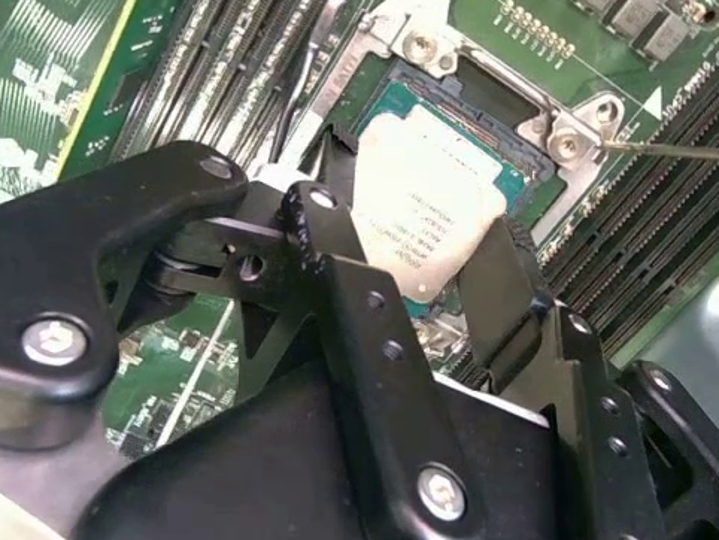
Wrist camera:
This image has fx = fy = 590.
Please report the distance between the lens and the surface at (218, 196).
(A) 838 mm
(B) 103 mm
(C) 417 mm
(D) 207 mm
(B)

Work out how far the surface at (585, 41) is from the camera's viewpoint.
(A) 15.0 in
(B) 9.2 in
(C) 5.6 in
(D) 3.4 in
(C)

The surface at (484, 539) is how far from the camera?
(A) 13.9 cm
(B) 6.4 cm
(B)

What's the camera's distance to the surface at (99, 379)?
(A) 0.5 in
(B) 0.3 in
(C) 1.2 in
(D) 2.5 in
(D)

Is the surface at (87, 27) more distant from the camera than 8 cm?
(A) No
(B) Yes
(B)

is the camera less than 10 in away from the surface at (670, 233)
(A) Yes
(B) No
(A)

